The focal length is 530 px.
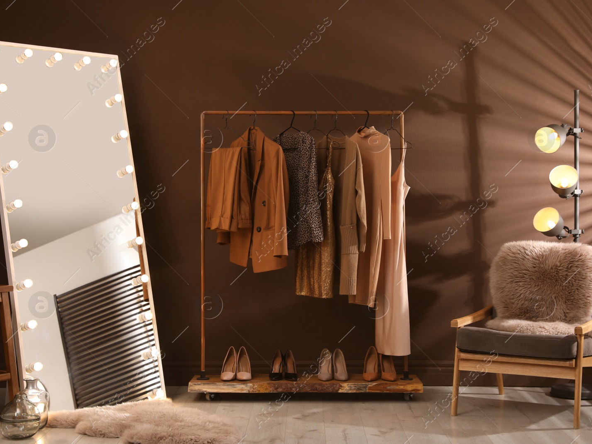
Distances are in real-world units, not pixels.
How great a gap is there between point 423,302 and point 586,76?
1839mm

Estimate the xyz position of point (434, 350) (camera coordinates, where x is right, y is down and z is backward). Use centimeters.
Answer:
(91, 84, -346)

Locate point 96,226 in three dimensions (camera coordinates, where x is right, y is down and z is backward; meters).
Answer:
(-1.17, 0.02, -3.09)

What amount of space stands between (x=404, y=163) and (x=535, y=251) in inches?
37.5

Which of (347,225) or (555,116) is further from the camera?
(555,116)

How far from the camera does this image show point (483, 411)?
2877 millimetres

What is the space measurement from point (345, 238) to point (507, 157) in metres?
1.36

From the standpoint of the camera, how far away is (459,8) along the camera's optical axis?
3.50 m

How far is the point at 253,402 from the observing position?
10.0 ft

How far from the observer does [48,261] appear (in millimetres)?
2896

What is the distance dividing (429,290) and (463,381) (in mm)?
619

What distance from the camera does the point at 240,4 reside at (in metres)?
3.53

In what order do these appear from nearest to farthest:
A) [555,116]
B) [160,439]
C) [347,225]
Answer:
[160,439], [347,225], [555,116]

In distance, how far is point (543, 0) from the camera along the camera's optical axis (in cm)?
350

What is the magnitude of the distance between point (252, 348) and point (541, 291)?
71.2 inches

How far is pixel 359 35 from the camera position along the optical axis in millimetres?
3519

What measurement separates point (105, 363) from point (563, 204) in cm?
302

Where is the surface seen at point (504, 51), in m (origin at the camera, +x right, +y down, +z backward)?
(1.38, -1.13, -3.50)

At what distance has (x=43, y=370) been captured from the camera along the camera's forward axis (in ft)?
9.18

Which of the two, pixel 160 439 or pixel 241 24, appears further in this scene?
pixel 241 24

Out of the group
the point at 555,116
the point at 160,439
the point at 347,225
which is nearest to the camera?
the point at 160,439

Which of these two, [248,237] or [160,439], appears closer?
[160,439]

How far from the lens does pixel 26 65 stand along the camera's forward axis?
300cm
